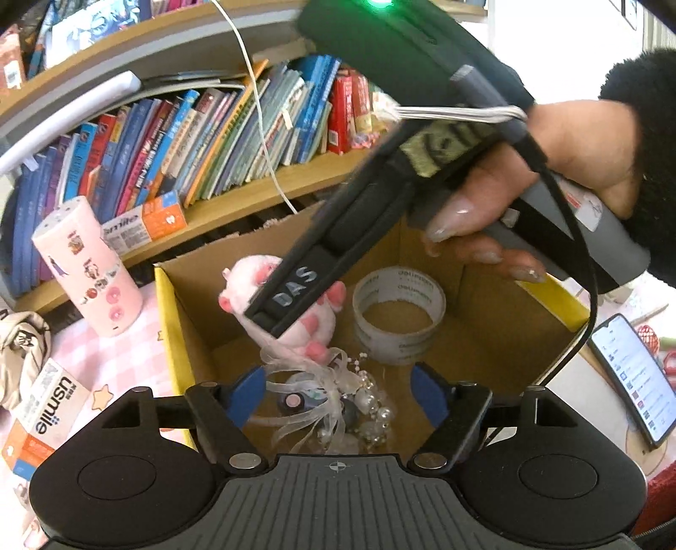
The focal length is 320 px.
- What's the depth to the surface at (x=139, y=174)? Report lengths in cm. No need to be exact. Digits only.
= 37
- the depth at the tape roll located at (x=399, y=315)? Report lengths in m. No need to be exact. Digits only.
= 0.32
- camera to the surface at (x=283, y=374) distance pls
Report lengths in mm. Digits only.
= 242
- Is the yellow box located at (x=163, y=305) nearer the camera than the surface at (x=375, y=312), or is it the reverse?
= yellow box located at (x=163, y=305)
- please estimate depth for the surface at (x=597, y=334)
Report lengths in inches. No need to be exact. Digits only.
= 10
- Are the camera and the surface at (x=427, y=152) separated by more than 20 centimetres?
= no
